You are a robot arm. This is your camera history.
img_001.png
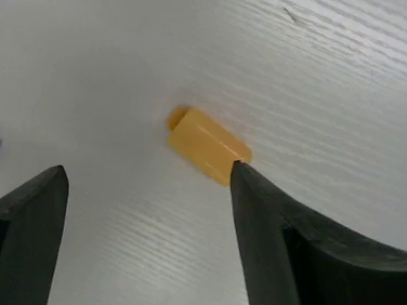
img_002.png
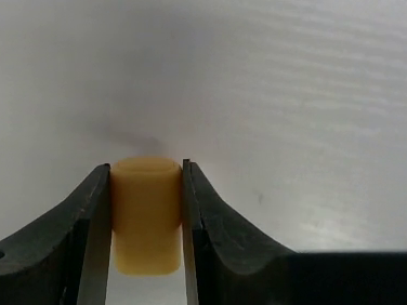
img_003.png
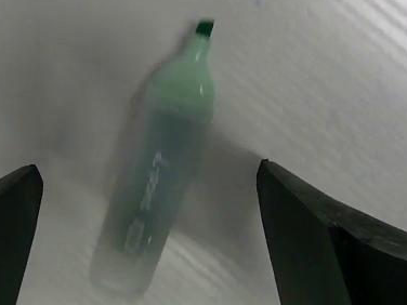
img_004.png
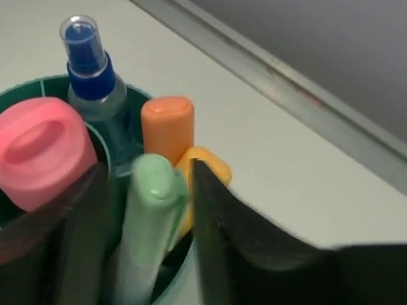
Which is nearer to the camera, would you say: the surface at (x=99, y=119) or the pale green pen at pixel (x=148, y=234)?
pale green pen at pixel (x=148, y=234)

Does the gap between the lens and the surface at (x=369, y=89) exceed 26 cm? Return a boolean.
True

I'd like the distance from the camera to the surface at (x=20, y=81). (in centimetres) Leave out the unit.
35.7

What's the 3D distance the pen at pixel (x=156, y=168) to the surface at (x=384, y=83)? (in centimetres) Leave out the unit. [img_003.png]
8.3

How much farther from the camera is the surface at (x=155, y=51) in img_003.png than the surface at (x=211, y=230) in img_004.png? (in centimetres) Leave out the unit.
5.0

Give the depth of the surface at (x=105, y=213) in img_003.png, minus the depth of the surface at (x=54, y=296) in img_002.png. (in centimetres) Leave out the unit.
9.5

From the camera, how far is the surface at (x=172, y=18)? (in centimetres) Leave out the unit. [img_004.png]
42.0

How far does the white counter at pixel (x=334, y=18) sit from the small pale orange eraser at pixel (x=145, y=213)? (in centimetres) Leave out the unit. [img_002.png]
10.0

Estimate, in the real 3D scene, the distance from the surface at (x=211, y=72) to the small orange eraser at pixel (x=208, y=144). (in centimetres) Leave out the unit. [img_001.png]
3.6

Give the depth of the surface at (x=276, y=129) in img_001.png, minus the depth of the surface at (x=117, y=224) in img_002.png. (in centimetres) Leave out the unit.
8.7

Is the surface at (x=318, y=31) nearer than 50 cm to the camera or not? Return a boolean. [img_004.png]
True

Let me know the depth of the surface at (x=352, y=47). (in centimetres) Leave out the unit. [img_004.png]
35.7

